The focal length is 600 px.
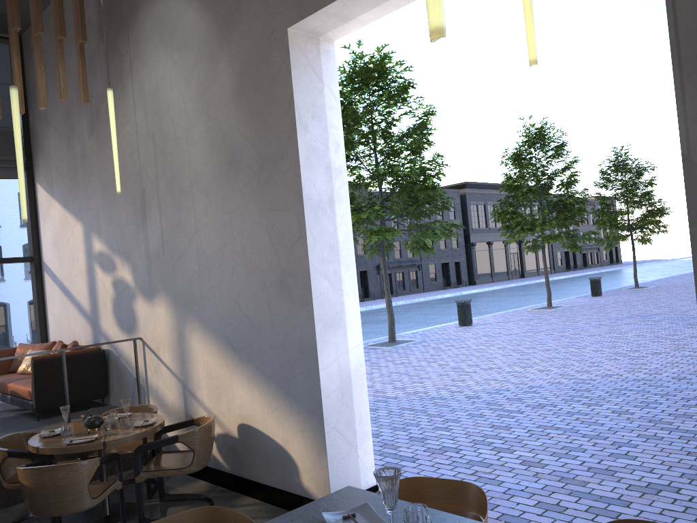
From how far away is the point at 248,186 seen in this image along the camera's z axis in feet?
16.8

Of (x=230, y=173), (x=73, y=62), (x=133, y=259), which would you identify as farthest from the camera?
(x=73, y=62)

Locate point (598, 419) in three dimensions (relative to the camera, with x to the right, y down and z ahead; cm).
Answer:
(287, 182, 692)

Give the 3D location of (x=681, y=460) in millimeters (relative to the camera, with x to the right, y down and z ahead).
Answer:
(2978, 1779, 5395)

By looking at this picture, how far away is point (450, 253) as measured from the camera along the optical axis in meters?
44.7

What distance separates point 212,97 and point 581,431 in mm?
5134

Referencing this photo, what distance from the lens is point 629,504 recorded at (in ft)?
15.1

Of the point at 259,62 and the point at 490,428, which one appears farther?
the point at 490,428

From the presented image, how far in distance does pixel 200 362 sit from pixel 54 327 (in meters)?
4.09

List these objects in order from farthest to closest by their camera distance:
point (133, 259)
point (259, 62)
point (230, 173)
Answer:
1. point (133, 259)
2. point (230, 173)
3. point (259, 62)

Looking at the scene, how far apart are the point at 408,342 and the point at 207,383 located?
10052mm

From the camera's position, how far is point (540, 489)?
199 inches

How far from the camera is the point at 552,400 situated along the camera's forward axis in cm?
805

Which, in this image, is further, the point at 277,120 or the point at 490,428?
the point at 490,428

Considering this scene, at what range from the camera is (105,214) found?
729 centimetres

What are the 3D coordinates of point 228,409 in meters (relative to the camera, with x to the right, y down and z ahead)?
(-1.11, 1.36, 5.56)

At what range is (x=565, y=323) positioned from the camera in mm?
16364

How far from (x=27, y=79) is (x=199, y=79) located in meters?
4.95

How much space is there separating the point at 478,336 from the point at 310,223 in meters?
11.6

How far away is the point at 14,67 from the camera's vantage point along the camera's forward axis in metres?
6.44

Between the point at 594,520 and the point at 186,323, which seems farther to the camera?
the point at 186,323

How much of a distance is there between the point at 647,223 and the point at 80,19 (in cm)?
2570

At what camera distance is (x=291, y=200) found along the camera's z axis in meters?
4.73
